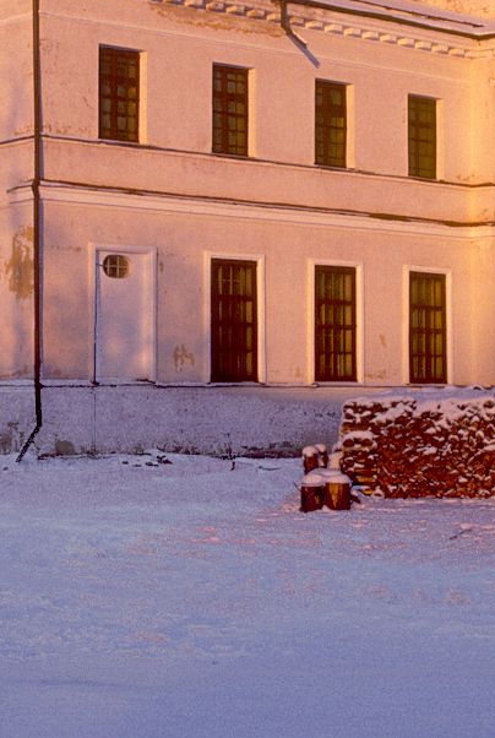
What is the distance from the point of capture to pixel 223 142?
1094 inches

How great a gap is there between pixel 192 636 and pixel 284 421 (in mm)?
18143

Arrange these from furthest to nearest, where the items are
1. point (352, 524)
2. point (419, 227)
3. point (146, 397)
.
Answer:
1. point (419, 227)
2. point (146, 397)
3. point (352, 524)

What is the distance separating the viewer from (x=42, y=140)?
25019 millimetres

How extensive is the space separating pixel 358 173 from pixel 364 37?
2.68 meters

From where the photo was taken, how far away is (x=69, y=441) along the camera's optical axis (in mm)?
24674

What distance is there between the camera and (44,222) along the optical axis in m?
24.9

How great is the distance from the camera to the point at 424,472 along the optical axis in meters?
19.0

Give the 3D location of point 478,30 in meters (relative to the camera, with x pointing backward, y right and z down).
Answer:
(-31.34, 4.68, -6.86)

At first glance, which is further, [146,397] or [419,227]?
[419,227]

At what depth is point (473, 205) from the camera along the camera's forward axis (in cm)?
3140

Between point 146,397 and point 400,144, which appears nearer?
point 146,397

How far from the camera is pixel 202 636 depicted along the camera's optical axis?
9446 mm

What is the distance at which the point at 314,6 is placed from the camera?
2869 cm

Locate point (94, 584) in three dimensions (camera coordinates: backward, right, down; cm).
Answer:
(-1168, -114, 161)

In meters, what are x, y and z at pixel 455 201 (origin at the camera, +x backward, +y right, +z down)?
(-31.16, 4.18, -3.37)

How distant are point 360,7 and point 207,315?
280 inches

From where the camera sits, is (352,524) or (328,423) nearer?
(352,524)

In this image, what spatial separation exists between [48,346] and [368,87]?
29.9 feet

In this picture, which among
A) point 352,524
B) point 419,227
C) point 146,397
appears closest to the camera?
point 352,524

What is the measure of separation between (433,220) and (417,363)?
9.44 ft

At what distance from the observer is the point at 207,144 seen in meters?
27.3

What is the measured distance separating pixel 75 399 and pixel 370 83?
9.45m
